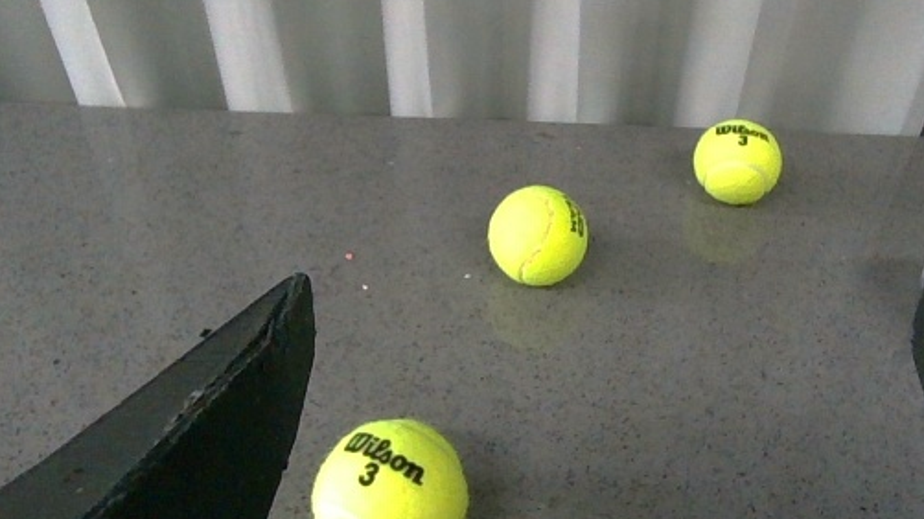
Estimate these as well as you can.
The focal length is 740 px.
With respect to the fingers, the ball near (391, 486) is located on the left.
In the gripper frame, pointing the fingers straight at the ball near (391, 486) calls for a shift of 71 millimetres left and 206 millimetres down.
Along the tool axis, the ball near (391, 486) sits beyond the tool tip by 118 millimetres.
